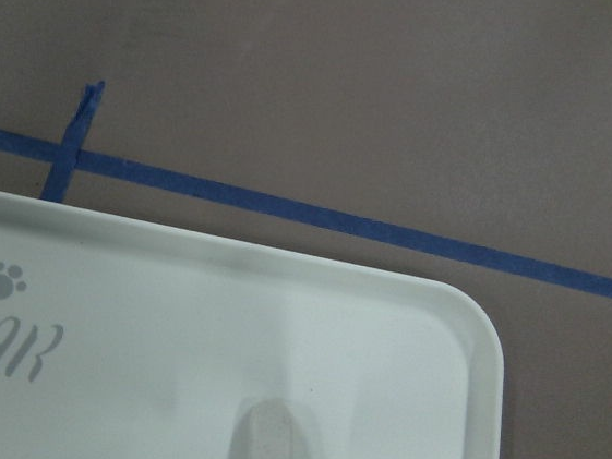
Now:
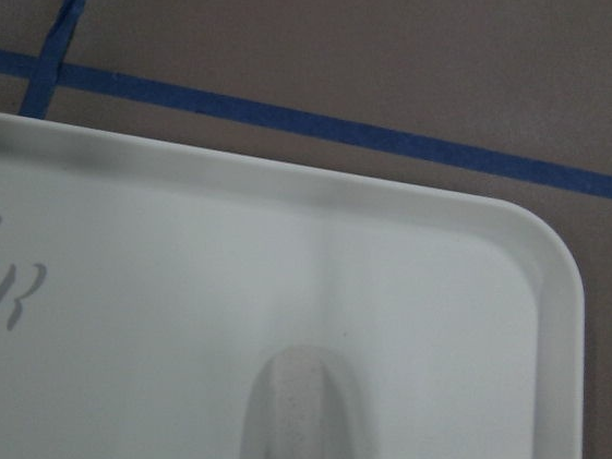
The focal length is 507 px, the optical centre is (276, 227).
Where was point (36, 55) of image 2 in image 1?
[58, 142]
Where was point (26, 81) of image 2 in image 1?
[49, 164]
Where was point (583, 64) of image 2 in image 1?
[515, 163]
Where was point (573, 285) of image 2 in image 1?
[495, 353]
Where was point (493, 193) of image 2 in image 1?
[436, 271]
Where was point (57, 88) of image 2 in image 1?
[75, 172]
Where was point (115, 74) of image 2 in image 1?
[125, 161]
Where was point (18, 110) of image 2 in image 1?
[41, 190]
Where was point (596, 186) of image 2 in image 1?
[521, 268]
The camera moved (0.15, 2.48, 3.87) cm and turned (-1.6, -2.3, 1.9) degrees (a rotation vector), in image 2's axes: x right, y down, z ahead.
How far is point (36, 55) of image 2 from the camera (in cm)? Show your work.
Same point in image 1: (58, 142)
Lens distortion: small
With the camera's turn undone = (58, 142) rotated by (1.6, 2.3, -1.9) degrees = (78, 136)
Shift in y = 136 - 55 = 81 px
Pixels from centre = 136 - 227 = -91 px
Depth = (focal length * move down - pixels from centre * move ahead) / shift = (507 * 2.48 - (-91) * 3.87) / 81 = (1257.36 - (-352.17)) / 81 = 1609.53 / 81 = 19.9 cm
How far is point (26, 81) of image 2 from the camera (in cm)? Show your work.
Same point in image 1: (49, 164)
Lens distortion: small
With the camera's turn undone = (49, 164) rotated by (1.6, 2.3, -1.9) degrees = (70, 158)
Shift in y = 158 - 81 = 77 px
Pixels from centre = 158 - 227 = -69 px
Depth = (focal length * move down - pixels from centre * move ahead) / shift = (507 * 2.48 - (-69) * 3.87) / 77 = (1257.36 - (-267.03)) / 77 = 1524.39 / 77 = 19.8 cm
